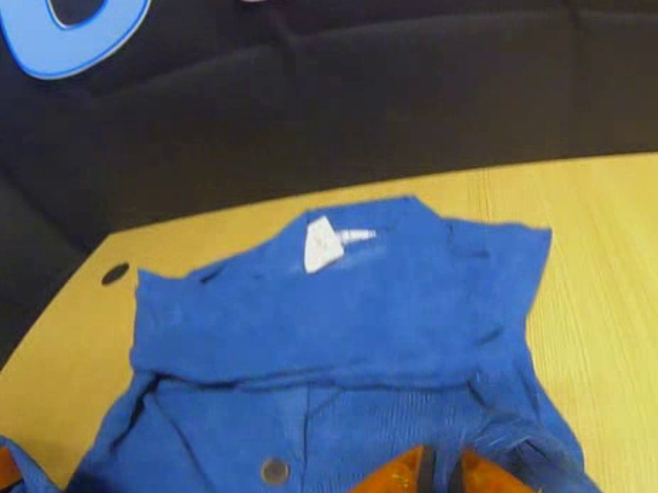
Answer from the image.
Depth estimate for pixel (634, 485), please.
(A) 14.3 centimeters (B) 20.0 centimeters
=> (B) 20.0 centimeters
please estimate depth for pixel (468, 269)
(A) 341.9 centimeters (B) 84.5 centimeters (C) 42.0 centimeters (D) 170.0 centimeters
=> (C) 42.0 centimeters
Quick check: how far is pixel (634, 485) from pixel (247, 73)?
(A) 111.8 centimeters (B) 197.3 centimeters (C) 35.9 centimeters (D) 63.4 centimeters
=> (D) 63.4 centimeters
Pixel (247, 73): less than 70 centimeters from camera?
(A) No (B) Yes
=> (B) Yes
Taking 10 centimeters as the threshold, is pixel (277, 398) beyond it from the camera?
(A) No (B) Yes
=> (B) Yes
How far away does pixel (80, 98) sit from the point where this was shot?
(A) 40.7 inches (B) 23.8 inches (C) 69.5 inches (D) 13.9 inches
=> (B) 23.8 inches
